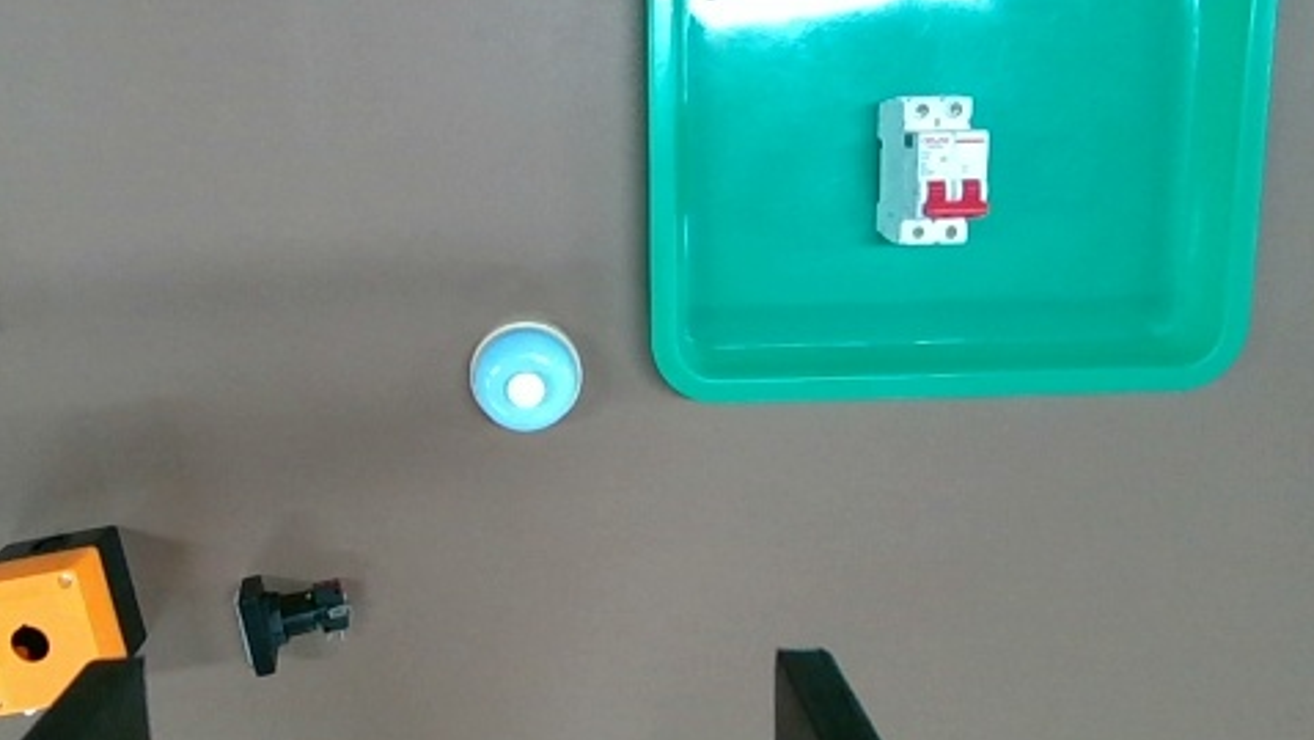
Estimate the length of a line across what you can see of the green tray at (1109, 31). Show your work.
Physical size: about 33.1 cm
Opposite edges: (650, 159), (1263, 143)
Size in the image = sqrt((1263 - 650)^2 + (159 - 143)^2) = 613 px
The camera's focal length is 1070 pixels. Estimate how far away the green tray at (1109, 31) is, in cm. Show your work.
Depth = focal length * physical size / size in the image = 1070 * 33.1 / 613 = 57.8 cm
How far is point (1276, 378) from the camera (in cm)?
61.7
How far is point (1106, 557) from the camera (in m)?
0.638
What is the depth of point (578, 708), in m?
0.659
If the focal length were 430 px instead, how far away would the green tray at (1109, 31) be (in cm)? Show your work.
Depth = focal length * physical size / size in the image = 430 * 33.1 / 613 = 23.2 cm
